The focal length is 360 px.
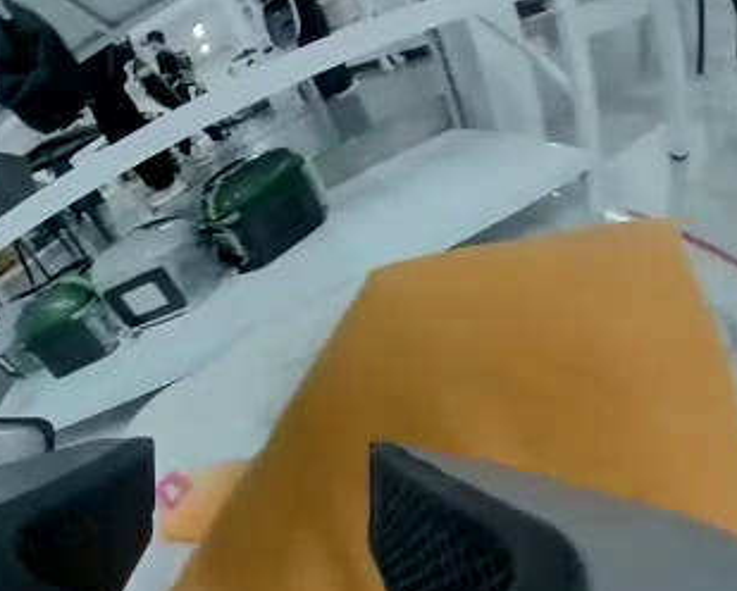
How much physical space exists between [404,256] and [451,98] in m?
0.827

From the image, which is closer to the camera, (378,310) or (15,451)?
(15,451)

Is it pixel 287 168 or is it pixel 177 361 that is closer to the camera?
pixel 177 361

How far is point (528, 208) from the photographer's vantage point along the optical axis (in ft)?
2.960

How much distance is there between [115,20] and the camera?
715 millimetres

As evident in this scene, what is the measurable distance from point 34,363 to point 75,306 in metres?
0.371

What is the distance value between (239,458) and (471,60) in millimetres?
1323

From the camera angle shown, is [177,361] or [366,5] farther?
[366,5]

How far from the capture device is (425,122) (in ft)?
4.252

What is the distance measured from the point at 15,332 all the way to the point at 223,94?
3.320 ft

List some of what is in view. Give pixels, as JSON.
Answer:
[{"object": "orange pillow", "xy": [537, 365]}]

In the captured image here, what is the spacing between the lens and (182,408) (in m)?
0.525

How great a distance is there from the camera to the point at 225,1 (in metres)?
3.736

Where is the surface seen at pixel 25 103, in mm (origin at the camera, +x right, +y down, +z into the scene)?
(-507, -303, 342)

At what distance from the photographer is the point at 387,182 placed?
113.9 cm

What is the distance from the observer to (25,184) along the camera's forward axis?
1227 millimetres

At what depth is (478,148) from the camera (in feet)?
3.640

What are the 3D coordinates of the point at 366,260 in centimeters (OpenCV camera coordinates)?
(-0.4, -7.7, 82.3)
